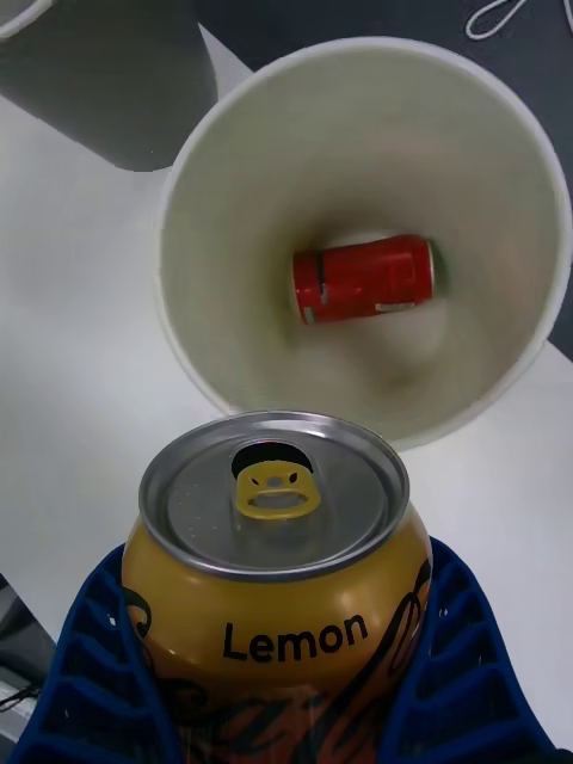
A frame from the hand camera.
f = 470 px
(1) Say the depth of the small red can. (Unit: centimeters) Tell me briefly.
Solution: About 40.0 cm.
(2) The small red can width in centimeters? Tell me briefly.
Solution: roughly 6.5 cm
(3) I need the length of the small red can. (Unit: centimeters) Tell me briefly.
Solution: Around 13.6 cm long.
